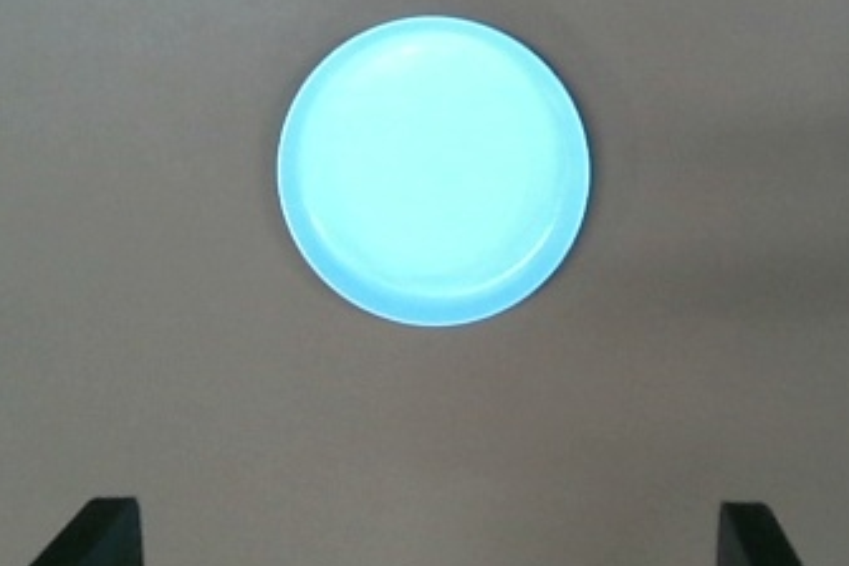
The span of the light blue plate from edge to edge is 0.186 meters.
